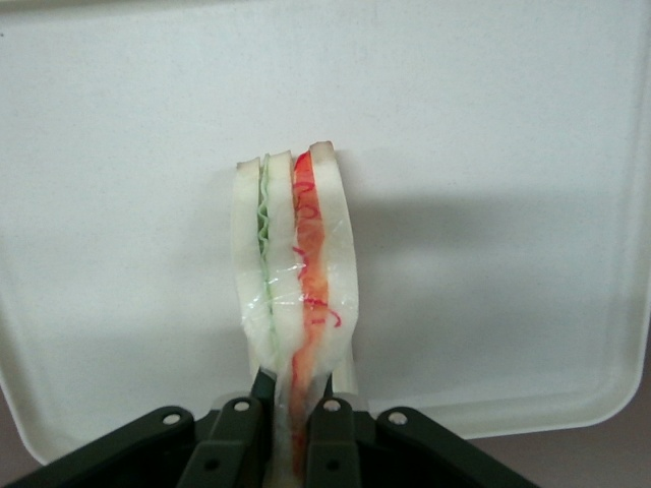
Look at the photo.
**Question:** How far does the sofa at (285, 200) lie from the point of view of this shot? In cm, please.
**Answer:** not in this picture

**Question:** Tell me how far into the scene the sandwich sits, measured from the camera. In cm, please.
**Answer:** 14.4 centimetres

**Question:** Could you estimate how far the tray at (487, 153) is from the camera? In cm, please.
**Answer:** 20.8 centimetres

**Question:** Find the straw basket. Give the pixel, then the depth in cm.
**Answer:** no straw basket in view

